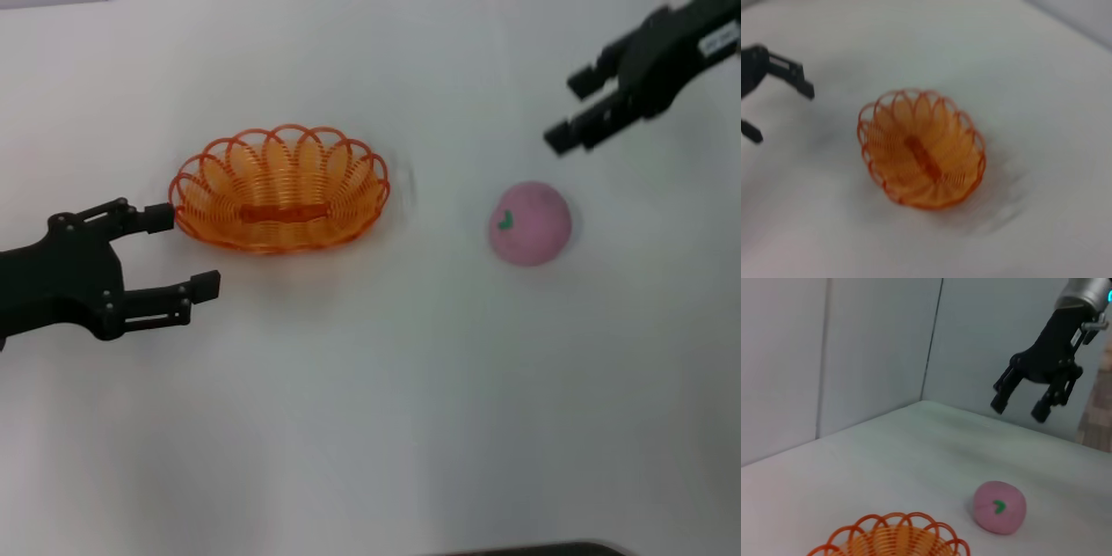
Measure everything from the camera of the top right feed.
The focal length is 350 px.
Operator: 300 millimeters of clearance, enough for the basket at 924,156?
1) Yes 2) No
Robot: 1
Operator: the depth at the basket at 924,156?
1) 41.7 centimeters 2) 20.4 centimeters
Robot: 1
